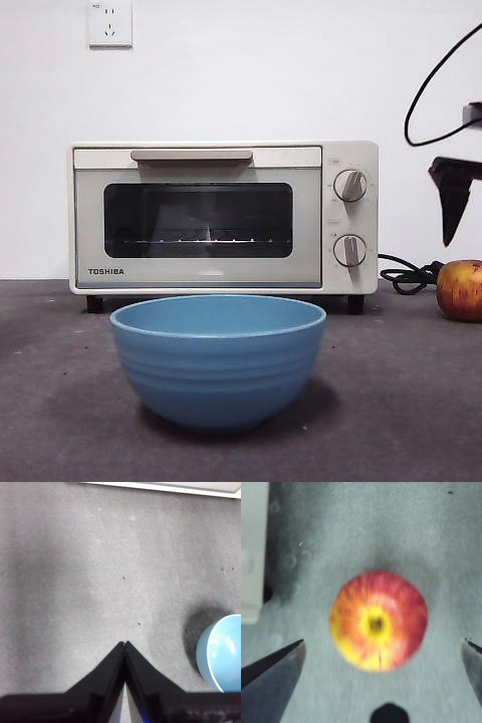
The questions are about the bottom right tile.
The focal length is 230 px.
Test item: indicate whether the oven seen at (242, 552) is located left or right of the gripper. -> Left, that's it.
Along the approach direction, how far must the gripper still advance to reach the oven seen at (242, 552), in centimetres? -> I'd say 6.3 cm.
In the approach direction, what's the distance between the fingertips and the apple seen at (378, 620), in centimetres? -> 2.7 cm ahead.
